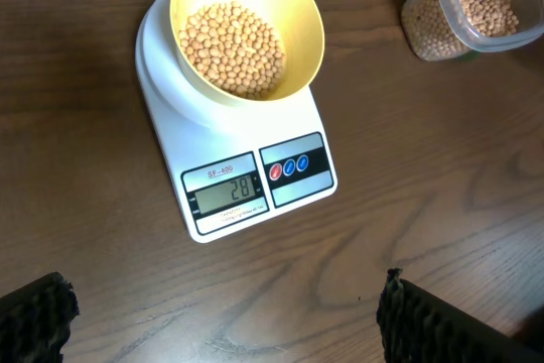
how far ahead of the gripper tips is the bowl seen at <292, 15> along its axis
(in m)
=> 0.231 m in the pointing direction.
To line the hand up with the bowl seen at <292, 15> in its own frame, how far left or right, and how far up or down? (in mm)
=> To center the bowl seen at <292, 15> on the tool axis, the gripper moves 52 mm to the right and 77 mm up.
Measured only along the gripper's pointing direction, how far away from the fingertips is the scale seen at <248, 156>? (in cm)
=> Close to 19.6 cm.
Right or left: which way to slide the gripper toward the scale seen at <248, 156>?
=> It's right for the scale seen at <248, 156>.
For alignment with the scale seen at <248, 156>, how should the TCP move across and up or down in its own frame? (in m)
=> Shift 0.017 m to the right and 0.035 m down.
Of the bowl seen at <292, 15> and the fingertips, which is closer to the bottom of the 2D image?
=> The fingertips are nearer the bottom of the 2D image than the bowl seen at <292, 15>.
